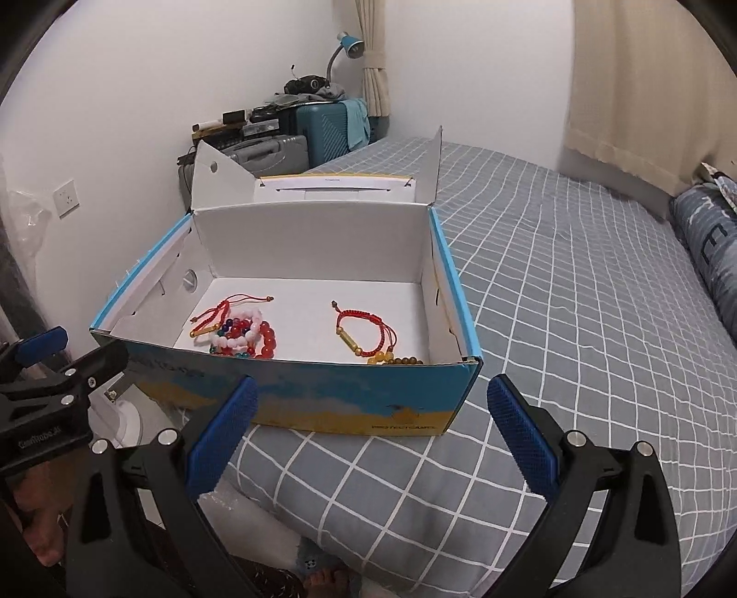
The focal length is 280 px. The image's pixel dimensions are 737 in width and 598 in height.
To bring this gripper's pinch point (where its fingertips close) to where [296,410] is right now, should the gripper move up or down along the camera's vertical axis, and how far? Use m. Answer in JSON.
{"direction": "down", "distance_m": 0.050}

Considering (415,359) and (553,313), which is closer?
(415,359)

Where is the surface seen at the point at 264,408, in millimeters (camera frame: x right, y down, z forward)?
(-91, 89, 207)

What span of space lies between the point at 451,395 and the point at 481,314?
0.649 ft

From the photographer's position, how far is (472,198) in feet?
2.450

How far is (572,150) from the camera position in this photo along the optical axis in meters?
0.857

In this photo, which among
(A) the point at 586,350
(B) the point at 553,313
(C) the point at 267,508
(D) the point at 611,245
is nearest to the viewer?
(C) the point at 267,508

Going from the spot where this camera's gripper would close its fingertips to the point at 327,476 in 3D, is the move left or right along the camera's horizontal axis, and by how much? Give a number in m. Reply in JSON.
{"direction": "left", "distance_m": 0.042}

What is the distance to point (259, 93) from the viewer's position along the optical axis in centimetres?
87.2

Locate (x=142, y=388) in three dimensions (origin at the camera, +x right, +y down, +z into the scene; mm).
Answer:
(-260, 99, 224)

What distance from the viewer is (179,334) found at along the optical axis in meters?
0.314

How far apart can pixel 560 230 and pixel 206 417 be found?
2.638 ft

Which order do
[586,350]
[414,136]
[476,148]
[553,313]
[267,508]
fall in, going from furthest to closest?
[414,136] > [476,148] > [553,313] > [586,350] > [267,508]

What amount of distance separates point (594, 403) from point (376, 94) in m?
1.345

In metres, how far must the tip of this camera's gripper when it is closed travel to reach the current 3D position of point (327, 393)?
0.067

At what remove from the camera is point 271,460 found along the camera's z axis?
21.4cm

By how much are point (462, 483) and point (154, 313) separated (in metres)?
0.373

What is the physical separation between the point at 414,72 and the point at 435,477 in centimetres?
145.2

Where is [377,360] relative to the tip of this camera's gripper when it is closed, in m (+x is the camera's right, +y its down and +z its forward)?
(0.001, 0.028, 0.167)

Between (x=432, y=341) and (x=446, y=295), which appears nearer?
(x=446, y=295)

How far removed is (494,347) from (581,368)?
0.407 ft

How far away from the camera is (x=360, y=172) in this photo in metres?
0.897

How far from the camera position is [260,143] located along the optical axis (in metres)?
0.807

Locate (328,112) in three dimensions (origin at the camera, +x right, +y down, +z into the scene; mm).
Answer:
(-186, -739, 937)

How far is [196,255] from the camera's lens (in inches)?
13.92

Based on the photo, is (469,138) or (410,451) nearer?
(410,451)

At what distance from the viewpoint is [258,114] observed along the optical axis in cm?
85.3
